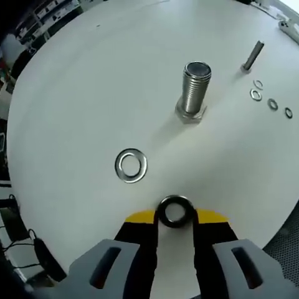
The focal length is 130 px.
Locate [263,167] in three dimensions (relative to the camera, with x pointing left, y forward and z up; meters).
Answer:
(-0.126, 0.106, -0.020)

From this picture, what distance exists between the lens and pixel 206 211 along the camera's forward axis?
8.4 cm

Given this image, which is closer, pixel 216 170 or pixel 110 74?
pixel 216 170

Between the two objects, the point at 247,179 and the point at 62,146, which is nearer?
the point at 247,179

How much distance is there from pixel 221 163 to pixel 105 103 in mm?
155

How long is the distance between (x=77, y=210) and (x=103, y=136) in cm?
10.4

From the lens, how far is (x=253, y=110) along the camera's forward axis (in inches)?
4.69

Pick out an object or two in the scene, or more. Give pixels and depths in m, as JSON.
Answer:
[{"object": "white table", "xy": [77, 93], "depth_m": 0.176}, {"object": "dark washer", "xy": [174, 210], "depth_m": 0.120}, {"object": "upright threaded stud", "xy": [194, 87], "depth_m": 0.082}, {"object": "thin bolt", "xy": [253, 55], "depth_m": 0.096}]

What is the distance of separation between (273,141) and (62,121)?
0.977 feet

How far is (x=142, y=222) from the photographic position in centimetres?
8.3

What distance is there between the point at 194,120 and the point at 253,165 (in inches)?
3.24

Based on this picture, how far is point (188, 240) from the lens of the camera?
0.365 ft

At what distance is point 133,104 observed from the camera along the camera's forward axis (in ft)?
0.490

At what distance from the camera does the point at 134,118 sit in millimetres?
145

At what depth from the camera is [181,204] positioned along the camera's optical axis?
118 mm

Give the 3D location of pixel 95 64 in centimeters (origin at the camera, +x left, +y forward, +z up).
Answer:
(10.3, 18.2, 14.6)

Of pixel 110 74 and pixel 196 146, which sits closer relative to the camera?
pixel 196 146

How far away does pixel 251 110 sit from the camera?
0.392 feet
